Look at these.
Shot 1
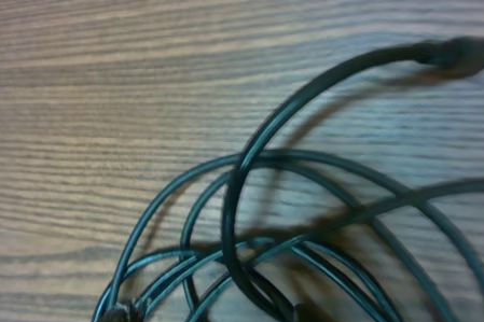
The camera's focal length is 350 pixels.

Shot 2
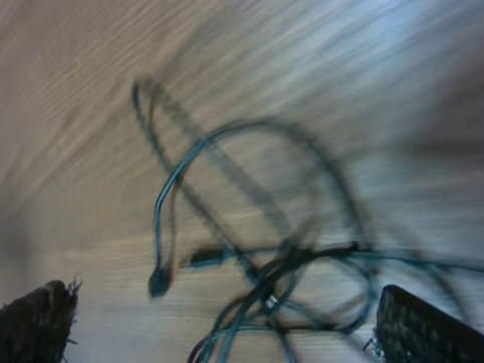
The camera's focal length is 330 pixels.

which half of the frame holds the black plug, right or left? Left.
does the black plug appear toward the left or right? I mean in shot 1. Right.
